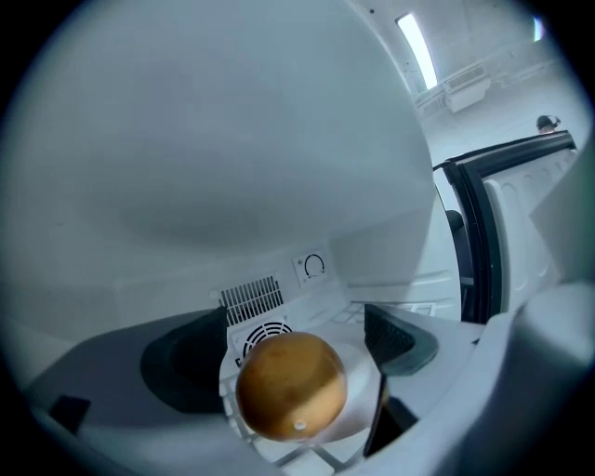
Depth estimate for the fan grille at (x=250, y=297), please. [meters] Leave out the unit.
0.178
What's the camera's distance to the dial at (x=314, y=266)? [meters] Leave out the unit.
0.254
Not the pixel distance, the real one: how far is the dial at (x=314, y=266) from the spot at pixel (x=207, y=284)? [meters] Leave out the unit.
0.175
How far does the camera sit from the spot at pixel (x=257, y=327)? [meters] Leave out the unit.
0.166
What is the distance between the camera and the spot at pixel (x=302, y=312)? [meters] Leave out the unit.
0.213
Which of the two, the spot at pixel (x=207, y=284) or the spot at pixel (x=402, y=282), is further from the camera?
spot at pixel (x=402, y=282)
Report the depth value at the spot at pixel (x=310, y=255). [meters] Leave out the unit.
0.255
the depth at the spot at pixel (x=238, y=278)? [meters] Leave out the unit.
0.176
